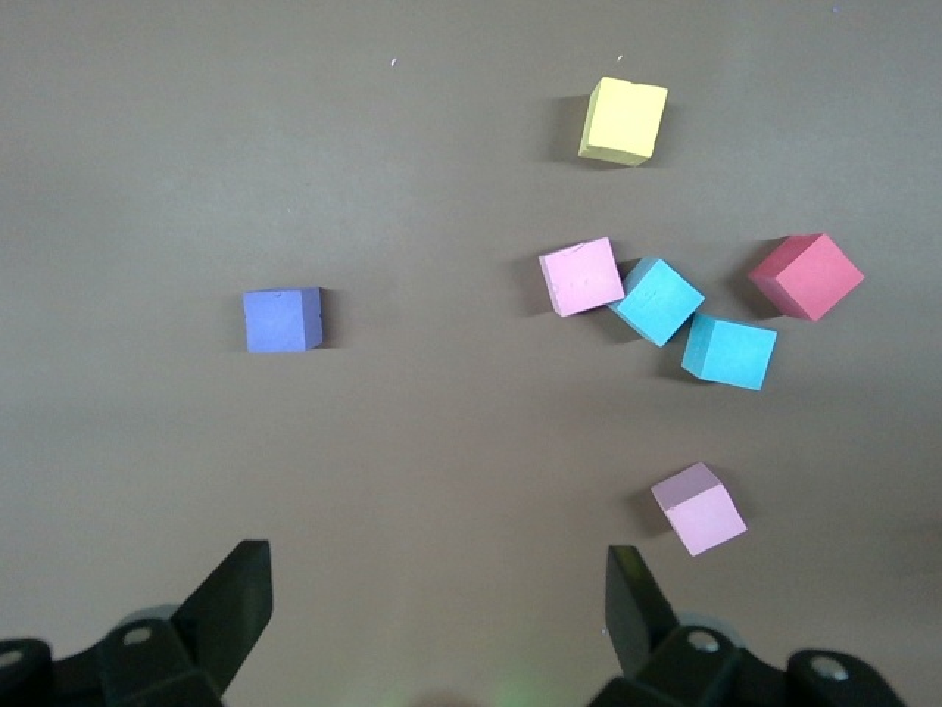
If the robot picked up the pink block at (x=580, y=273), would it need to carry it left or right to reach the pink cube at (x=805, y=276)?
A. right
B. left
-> A
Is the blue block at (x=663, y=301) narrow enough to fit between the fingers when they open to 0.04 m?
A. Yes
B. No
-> B
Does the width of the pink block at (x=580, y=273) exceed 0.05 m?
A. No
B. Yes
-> B
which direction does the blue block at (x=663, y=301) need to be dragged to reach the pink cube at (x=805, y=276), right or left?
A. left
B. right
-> B
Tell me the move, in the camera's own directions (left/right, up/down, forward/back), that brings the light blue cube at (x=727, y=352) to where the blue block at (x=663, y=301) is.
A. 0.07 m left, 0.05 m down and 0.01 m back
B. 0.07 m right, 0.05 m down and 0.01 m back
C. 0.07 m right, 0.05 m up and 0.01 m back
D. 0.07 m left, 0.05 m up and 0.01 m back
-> D
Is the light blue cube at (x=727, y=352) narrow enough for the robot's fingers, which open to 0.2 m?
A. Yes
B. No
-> A
